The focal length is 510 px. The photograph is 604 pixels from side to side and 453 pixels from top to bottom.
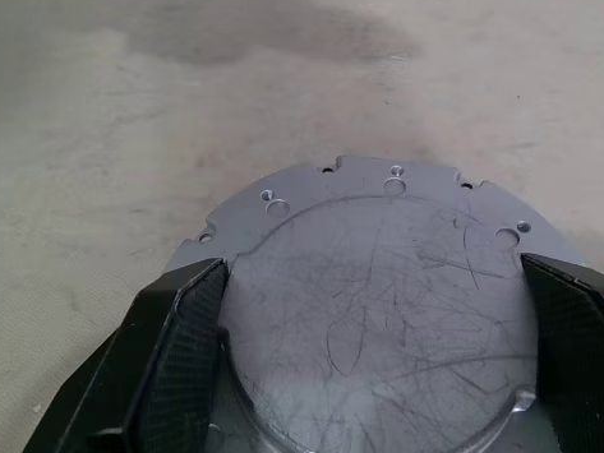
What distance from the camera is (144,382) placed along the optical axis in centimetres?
6.3

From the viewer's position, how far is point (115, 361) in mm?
66

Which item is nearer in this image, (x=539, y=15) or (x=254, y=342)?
(x=254, y=342)

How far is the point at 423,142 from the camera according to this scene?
153 mm

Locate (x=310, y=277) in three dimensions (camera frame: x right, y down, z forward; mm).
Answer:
(2, 10, 99)

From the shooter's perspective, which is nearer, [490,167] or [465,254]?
[465,254]

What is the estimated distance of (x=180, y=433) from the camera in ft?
0.238

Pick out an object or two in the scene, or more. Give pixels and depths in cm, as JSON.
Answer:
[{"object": "scratched silver disc", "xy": [381, 329], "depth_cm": 9.2}]

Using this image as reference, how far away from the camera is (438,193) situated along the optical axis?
11.0cm

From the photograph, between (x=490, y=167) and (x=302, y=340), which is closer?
(x=302, y=340)

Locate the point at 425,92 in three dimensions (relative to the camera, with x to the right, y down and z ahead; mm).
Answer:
(41, -44, 165)

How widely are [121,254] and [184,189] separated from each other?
2.5cm

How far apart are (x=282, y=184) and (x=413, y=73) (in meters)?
0.081

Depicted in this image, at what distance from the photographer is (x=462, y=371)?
0.281 ft

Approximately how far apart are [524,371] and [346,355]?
3.1cm

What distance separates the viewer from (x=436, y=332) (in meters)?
0.091

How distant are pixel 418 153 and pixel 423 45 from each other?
0.051 meters

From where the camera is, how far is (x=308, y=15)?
19.2cm
